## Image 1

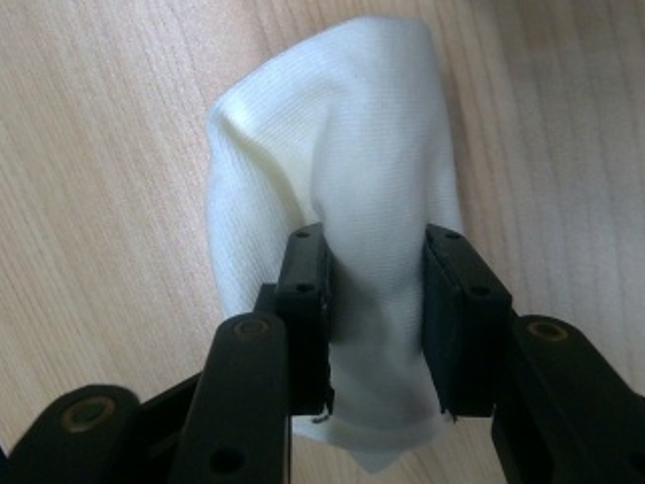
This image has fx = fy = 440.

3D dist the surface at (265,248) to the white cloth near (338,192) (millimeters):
29
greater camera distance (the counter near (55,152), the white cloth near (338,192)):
counter
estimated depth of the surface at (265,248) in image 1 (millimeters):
115
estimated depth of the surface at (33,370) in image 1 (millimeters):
148
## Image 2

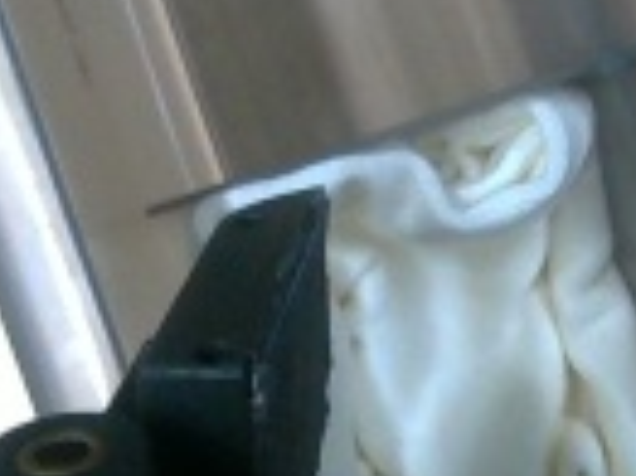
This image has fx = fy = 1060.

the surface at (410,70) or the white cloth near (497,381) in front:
white cloth near (497,381)
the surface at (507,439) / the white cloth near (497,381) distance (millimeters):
8
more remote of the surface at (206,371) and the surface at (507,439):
surface at (507,439)
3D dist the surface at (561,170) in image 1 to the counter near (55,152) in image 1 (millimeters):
146
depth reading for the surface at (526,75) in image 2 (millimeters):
173
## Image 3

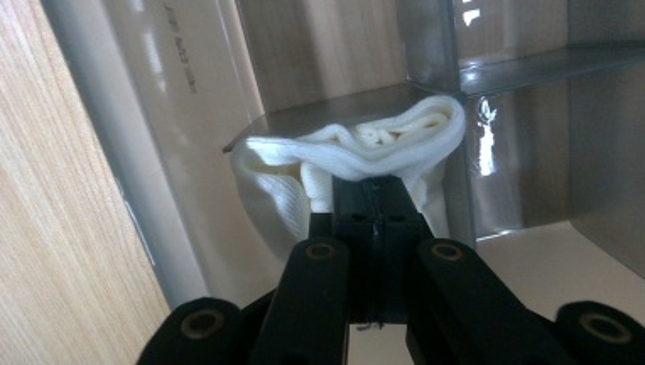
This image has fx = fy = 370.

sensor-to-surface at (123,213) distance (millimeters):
149
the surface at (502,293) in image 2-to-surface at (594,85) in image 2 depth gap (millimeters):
31
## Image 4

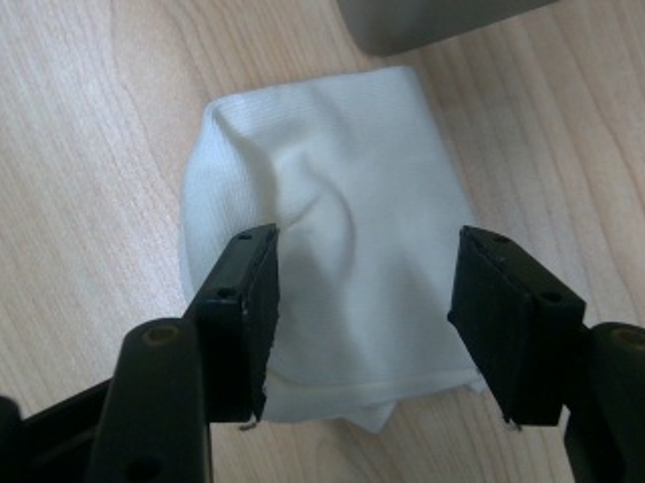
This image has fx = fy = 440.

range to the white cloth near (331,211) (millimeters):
105
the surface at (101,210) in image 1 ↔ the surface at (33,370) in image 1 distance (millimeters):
63
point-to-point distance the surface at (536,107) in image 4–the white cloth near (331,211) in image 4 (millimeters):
82
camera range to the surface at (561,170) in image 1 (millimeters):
120
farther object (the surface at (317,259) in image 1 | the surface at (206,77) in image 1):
surface at (206,77) in image 1
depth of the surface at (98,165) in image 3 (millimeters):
142
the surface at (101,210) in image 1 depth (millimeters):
133
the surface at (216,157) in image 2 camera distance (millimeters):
175
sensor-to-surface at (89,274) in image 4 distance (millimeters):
132
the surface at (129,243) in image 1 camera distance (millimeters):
135
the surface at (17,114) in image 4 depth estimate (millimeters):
127
